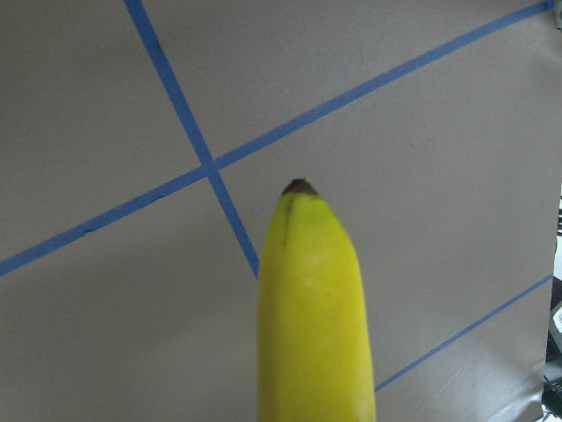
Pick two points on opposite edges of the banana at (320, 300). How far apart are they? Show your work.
True span ≈ 3.9 cm
Edges: (258, 301), (363, 300)
Apparent span = sqrt((363 - 258)^2 + (301 - 300)^2) = 105 px
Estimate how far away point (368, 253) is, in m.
0.433
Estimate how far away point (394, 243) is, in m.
0.443
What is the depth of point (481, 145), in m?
0.433
